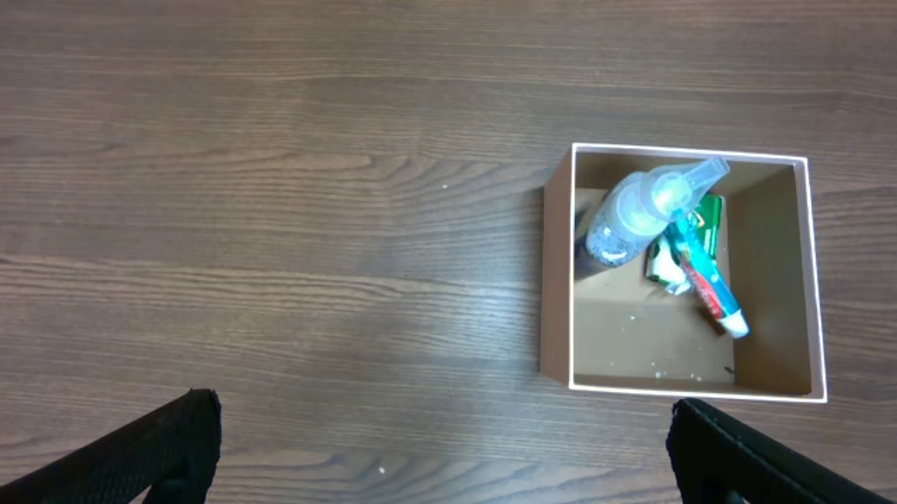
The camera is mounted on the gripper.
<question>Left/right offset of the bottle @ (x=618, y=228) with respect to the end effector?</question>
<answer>Roughly 12.0 cm to the right for the bottle @ (x=618, y=228).</answer>
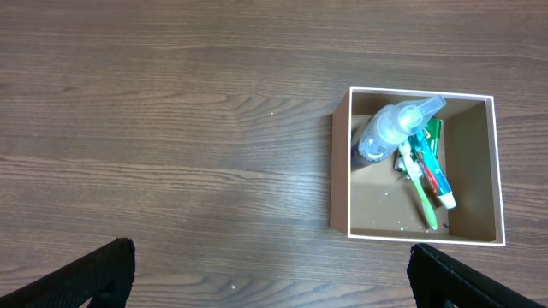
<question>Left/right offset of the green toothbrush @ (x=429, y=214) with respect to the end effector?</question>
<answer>Roughly 22.5 cm to the right for the green toothbrush @ (x=429, y=214).</answer>
